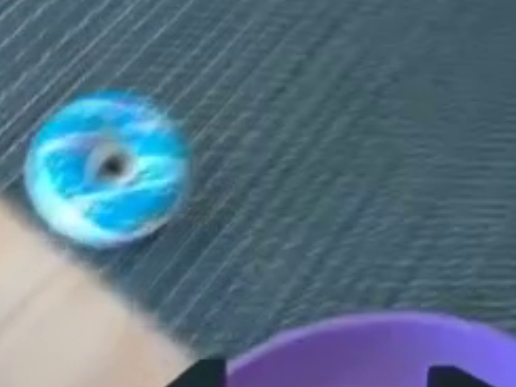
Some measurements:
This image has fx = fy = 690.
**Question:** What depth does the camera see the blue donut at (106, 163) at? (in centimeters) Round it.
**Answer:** In camera coordinates, the blue donut at (106, 163) has a depth of 22cm.

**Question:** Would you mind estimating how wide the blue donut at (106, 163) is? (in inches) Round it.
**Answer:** The true width of the blue donut at (106, 163) is 2in.

